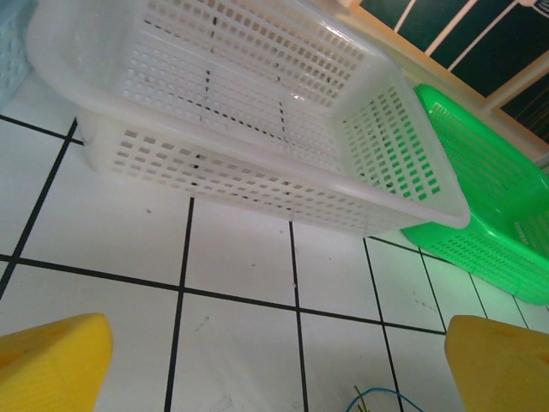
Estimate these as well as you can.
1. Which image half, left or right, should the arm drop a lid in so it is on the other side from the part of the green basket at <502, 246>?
left
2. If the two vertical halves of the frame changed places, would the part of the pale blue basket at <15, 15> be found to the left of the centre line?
no
